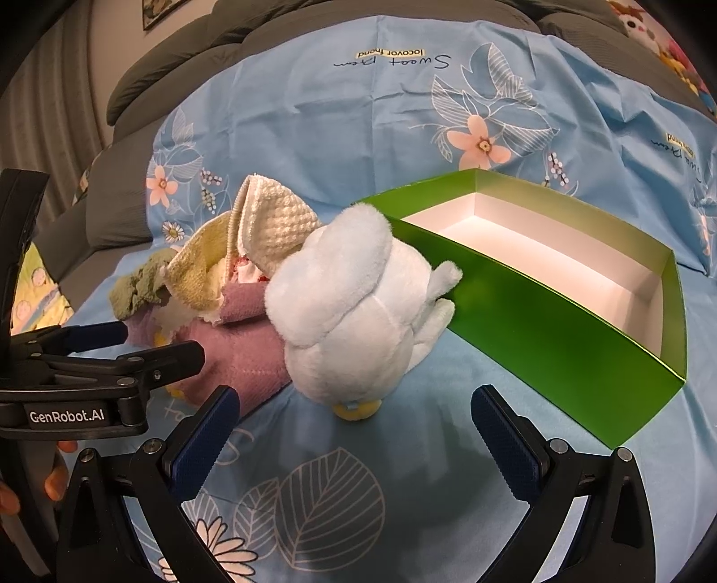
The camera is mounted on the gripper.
Of the pale blue plush toy at pixel (354, 314) and the spot at pixel (317, 412), the shallower in depth is the pale blue plush toy at pixel (354, 314).
Straight-line distance, the open green box at pixel (560, 323) to the pale blue plush toy at pixel (354, 314): 0.105 m.
Out of the spot at pixel (381, 127) and the open green box at pixel (560, 323), closest to the camera is the open green box at pixel (560, 323).
In camera coordinates, the spot at pixel (272, 311) has a depth of 0.133 m.
The depth of the spot at pixel (466, 239) is 0.300 m.
The vector from the spot at pixel (272, 311) to the spot at pixel (220, 257) has a length of 0.096 m.
